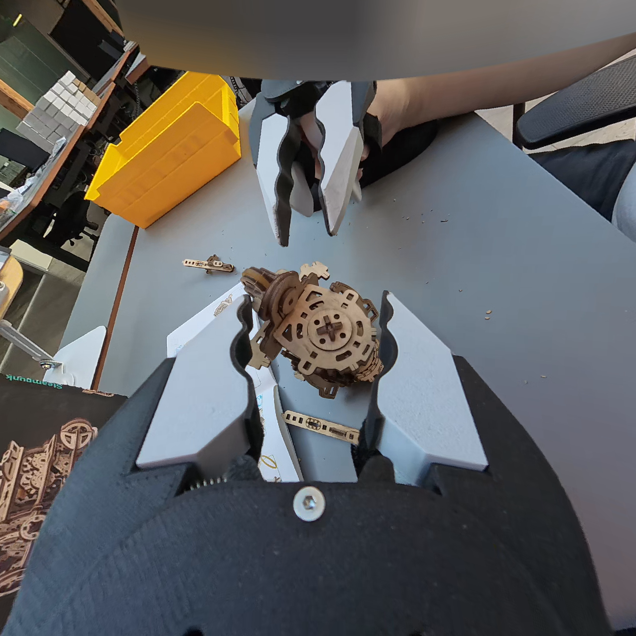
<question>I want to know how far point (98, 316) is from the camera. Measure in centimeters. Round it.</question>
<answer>Roughly 49 centimeters.</answer>
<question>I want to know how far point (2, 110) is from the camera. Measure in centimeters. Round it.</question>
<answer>Roughly 410 centimeters.</answer>
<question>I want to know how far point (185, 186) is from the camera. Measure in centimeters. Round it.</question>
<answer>Roughly 51 centimeters.</answer>
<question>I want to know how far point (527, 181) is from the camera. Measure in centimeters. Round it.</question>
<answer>Roughly 22 centimeters.</answer>
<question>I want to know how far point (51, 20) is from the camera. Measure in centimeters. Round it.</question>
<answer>Roughly 494 centimeters.</answer>
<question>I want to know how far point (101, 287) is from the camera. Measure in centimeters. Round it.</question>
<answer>Roughly 54 centimeters.</answer>
